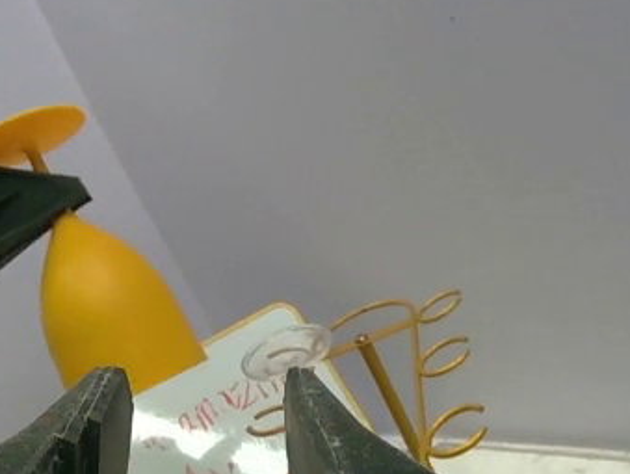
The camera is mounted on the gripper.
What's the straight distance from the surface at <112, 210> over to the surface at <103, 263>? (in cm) 68.2
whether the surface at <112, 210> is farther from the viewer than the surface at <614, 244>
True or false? True.
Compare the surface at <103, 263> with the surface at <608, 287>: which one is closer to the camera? surface at <103, 263>
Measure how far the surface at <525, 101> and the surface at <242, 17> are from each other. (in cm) 32.3
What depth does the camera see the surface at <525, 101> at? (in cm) 68.9
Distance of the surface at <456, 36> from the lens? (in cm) 69.4
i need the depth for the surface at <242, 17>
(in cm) 82.1
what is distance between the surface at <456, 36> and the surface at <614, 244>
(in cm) 24.1
